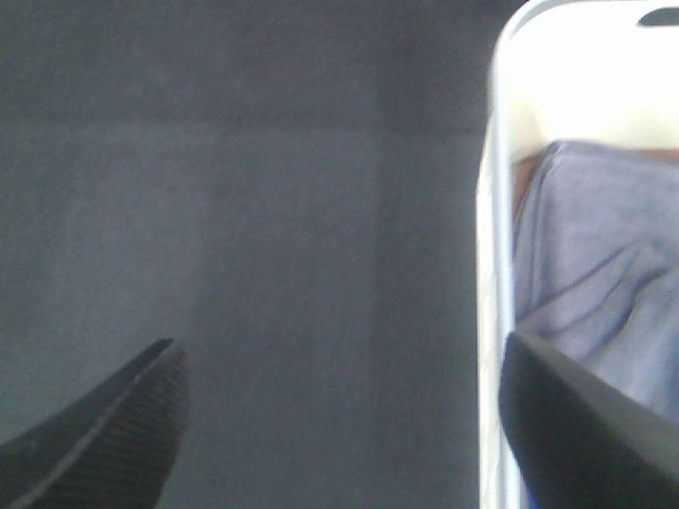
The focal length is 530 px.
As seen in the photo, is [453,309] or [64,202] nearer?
[453,309]

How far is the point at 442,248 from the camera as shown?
1.496ft

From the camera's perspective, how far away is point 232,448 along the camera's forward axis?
440 mm

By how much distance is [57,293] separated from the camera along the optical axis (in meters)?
0.494

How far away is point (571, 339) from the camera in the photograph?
38.7cm

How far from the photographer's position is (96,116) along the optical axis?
53.6cm

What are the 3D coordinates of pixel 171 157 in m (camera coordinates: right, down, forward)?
(-0.162, -0.076, 0.513)

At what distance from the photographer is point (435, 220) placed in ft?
1.519

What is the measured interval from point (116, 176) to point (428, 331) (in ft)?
1.077

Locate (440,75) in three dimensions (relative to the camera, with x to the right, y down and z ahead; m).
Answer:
(0.094, -0.149, 0.496)

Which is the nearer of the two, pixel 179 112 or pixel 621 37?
pixel 621 37

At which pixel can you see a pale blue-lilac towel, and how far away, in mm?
(594, 276), 413 mm

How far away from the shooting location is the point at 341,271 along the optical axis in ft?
1.519

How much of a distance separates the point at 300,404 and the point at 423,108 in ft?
0.931

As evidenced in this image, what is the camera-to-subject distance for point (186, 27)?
0.548 metres

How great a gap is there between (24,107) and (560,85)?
1.670ft

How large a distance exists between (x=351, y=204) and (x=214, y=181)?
132 millimetres

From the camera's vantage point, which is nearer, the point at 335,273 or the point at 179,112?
the point at 335,273
